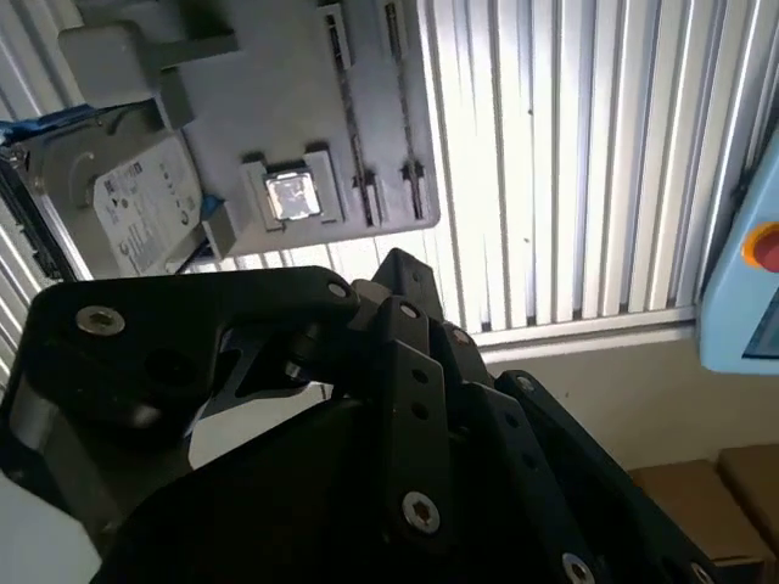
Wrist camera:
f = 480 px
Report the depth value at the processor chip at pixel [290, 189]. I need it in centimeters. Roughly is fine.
34 cm
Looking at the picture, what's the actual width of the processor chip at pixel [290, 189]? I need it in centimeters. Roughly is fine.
3 cm
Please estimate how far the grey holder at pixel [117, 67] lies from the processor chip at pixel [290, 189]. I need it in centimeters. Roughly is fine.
16 cm
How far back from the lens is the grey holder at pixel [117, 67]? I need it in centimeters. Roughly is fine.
19 cm
